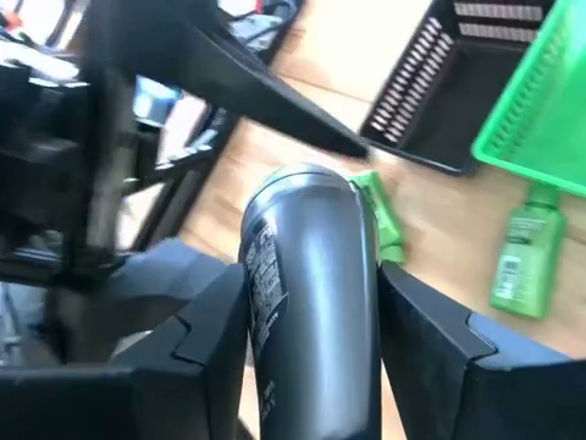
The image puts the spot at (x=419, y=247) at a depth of 14 in.
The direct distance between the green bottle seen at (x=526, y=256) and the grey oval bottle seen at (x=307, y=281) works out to 10 in.
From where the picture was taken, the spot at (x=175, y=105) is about 26 in away.
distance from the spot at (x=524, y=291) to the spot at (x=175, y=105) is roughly 23 in
